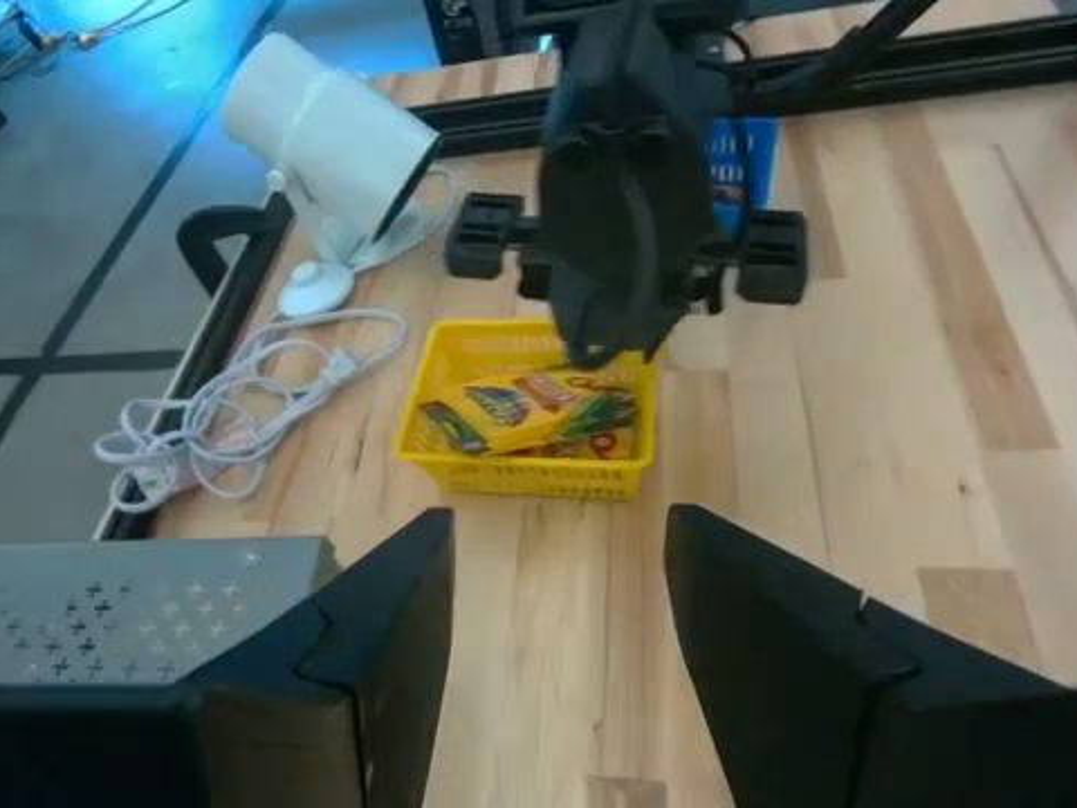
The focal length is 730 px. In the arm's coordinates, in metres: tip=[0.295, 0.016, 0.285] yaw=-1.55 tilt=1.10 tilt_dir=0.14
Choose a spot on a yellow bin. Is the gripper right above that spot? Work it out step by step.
Yellow bin: pixel (476, 349)
Going straight down, the gripper lands: below the picture
Offset right in the picture ~ -0.085 m
Offset up in the picture ~ 0.307 m
Picture right, in the arm's axes = (cos(yaw), sin(yaw)) = (cos(-1.55), sin(-1.55)) = (0.021, -1.000)
Picture up, in the arm's axes = (-sin(yaw), cos(yaw)) = (1.000, 0.021)
Move = offset right * picture right + offset up * picture up = -0.085 * (0.021, -1.000) + 0.307 * (1.000, 0.021) = (0.305, 0.091) m
Goal = tip + move = (0.295, 0.016) + (0.305, 0.091) = (0.600, 0.107) m
Distance to move = sqrt(0.305**2 + 0.091**2) = 0.318 m
Lined up (within 0.02 m)? 0.318 >= 0.02, so no
